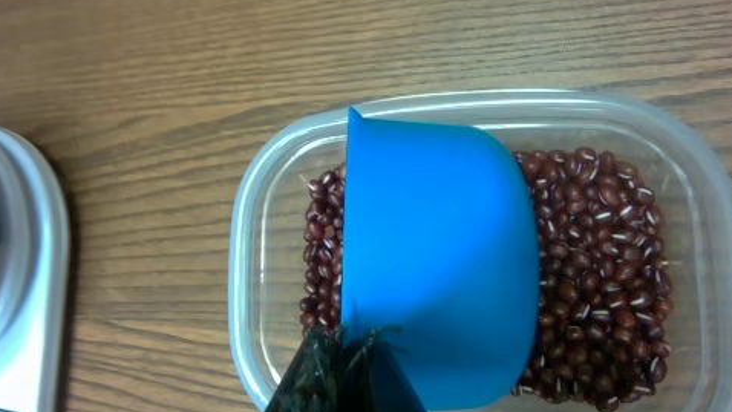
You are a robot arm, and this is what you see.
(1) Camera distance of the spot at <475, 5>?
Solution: The camera is separated from the spot at <475, 5> by 234 millimetres.
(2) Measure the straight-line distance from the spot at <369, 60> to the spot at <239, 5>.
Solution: In the real scene, the spot at <369, 60> and the spot at <239, 5> are separated by 88 millimetres, point to point.
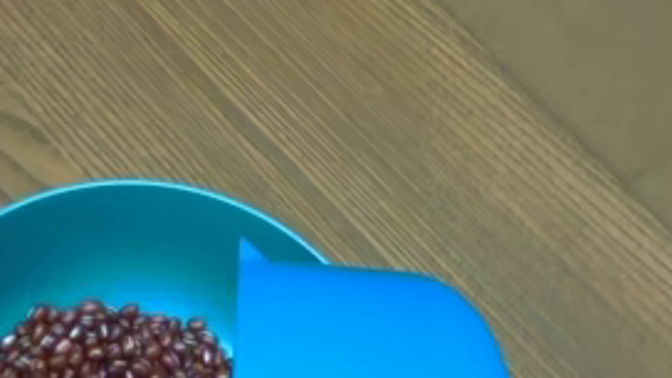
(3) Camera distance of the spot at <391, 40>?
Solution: The camera is separated from the spot at <391, 40> by 487 millimetres.
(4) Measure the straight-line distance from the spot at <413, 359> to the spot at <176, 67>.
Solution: In the real scene, the spot at <413, 359> and the spot at <176, 67> are separated by 325 millimetres, point to point.
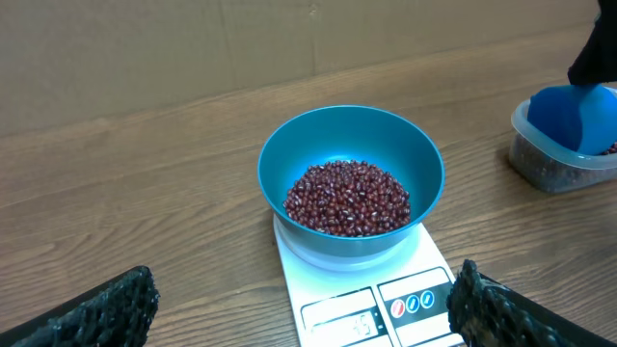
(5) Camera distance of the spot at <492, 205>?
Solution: The camera is separated from the spot at <492, 205> by 371 millimetres.
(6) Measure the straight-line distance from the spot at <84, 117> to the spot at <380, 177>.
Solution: In the real scene, the spot at <84, 117> and the spot at <380, 177> are separated by 514 millimetres, point to point.
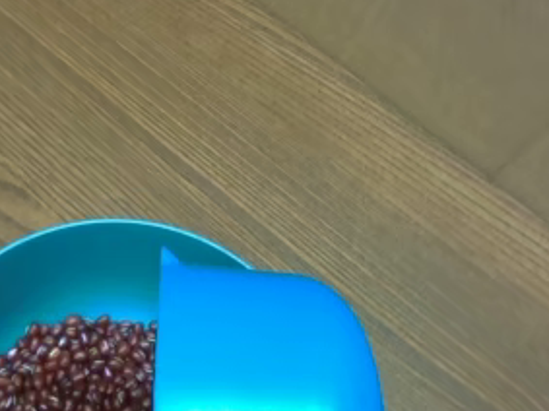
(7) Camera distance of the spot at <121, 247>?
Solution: The camera is separated from the spot at <121, 247> by 276 millimetres.
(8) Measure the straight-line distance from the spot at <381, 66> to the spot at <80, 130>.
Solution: In the real scene, the spot at <381, 66> and the spot at <80, 130> are separated by 232 millimetres, point to point.
